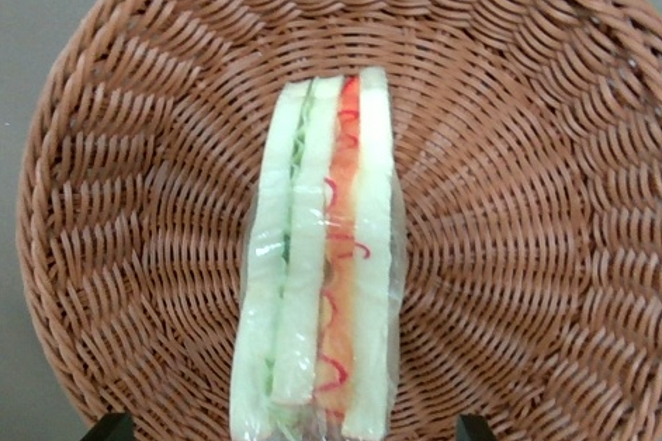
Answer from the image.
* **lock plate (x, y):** not found
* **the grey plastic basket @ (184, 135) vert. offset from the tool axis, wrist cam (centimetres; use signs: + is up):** not visible
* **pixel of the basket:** (561, 173)
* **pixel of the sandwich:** (316, 278)
